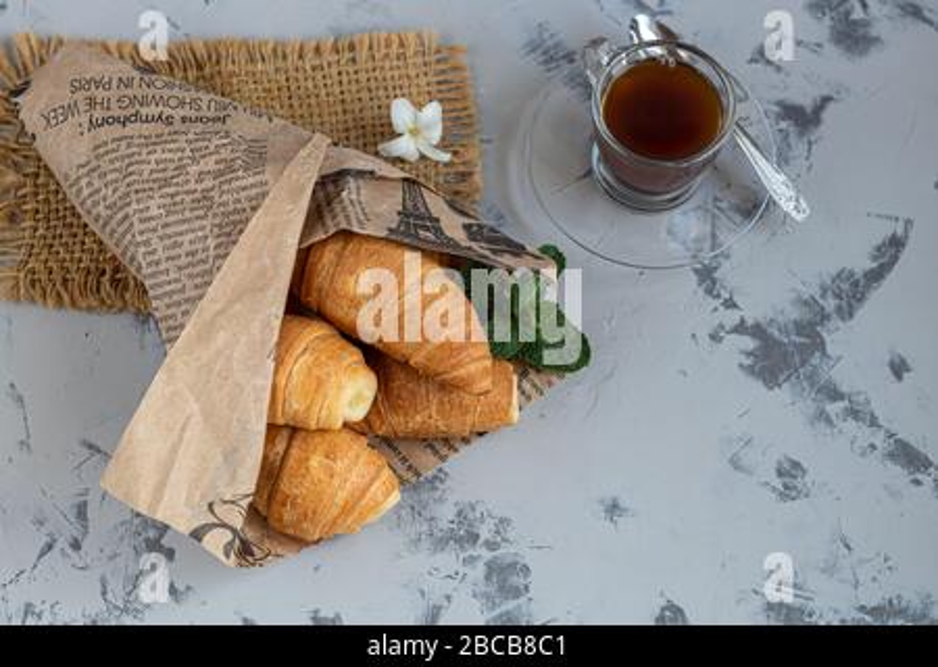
camera range to the white flower = 114 cm
the mint sprig depth from viewpoint = 110 cm
the croissant at (411, 294) / the brown paper bag at (224, 269) distance = 10 cm
